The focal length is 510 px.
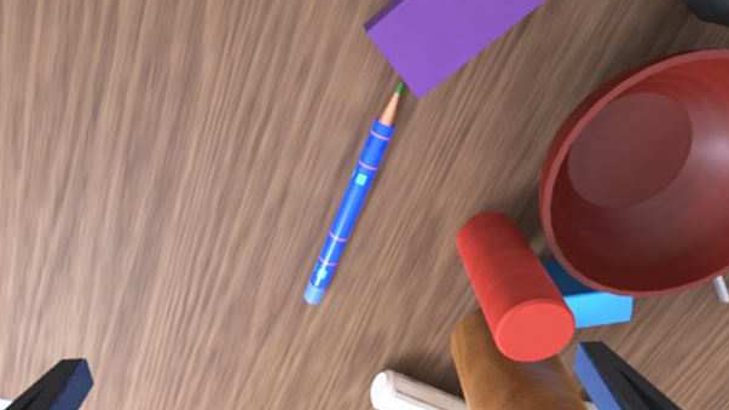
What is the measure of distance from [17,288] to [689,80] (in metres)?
0.328

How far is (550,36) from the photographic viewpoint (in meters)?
0.215

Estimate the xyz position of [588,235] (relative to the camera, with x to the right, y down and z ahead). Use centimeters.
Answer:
(10.6, 1.4, 24.3)

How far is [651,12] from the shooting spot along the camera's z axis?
213 mm

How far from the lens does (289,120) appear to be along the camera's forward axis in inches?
8.86

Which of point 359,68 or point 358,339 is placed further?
point 358,339

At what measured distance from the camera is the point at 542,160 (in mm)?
241

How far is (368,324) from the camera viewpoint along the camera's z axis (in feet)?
0.924

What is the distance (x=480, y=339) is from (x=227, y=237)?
5.43 inches

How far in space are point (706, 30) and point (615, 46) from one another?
38 mm

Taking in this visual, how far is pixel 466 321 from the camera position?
280mm

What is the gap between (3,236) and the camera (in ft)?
0.798

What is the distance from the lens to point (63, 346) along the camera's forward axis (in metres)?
0.277

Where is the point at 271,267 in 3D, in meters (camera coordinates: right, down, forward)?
(-0.048, 0.032, 0.261)

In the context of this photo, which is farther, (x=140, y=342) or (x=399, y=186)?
(x=140, y=342)

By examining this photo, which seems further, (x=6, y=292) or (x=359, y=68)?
(x=6, y=292)

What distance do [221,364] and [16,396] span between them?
0.395 feet
